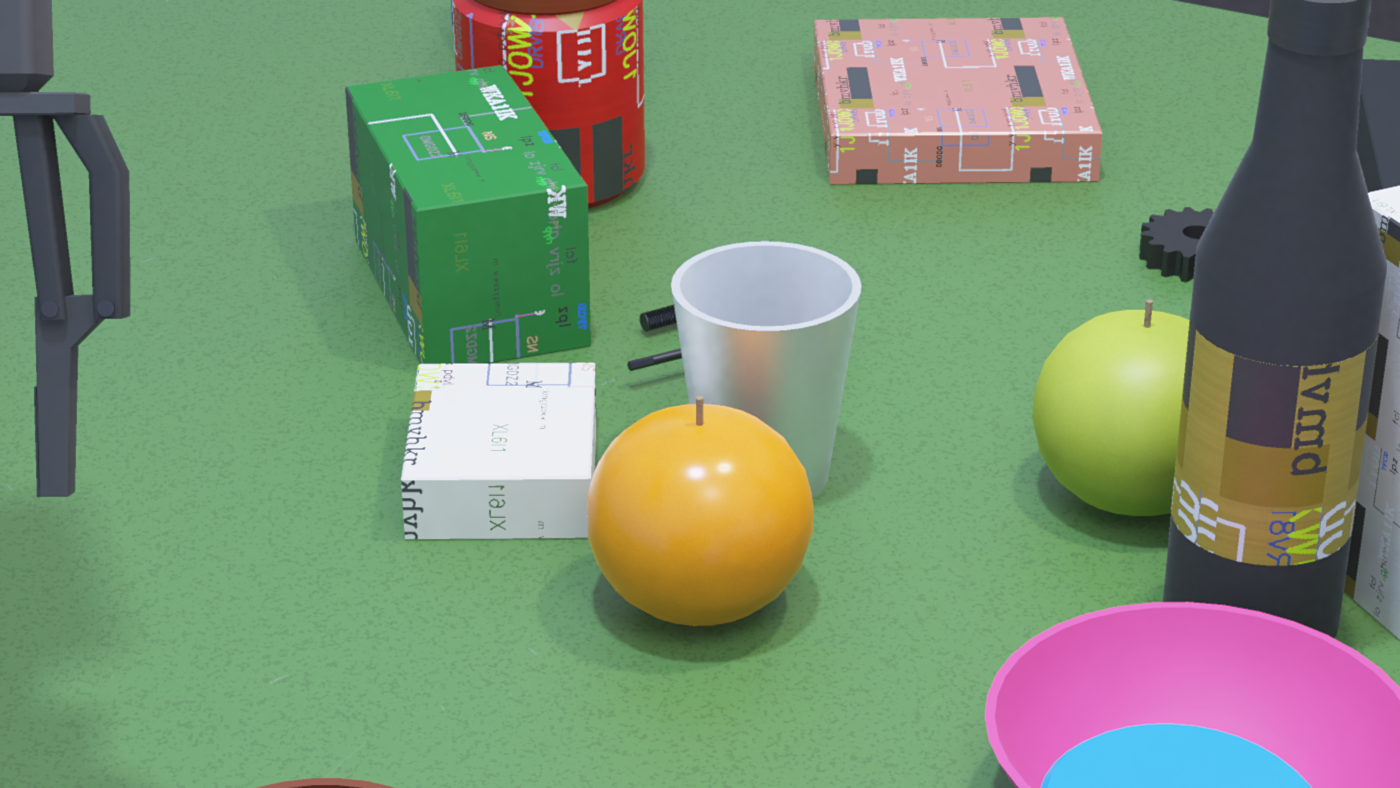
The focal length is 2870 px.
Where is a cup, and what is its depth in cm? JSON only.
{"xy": [771, 358], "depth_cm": 100.1}
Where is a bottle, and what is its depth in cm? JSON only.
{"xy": [1282, 340], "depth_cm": 89.6}
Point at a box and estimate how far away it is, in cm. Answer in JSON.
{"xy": [469, 217], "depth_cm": 110.1}
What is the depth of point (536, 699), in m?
0.942
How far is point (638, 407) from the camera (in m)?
1.106
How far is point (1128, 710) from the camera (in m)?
0.921
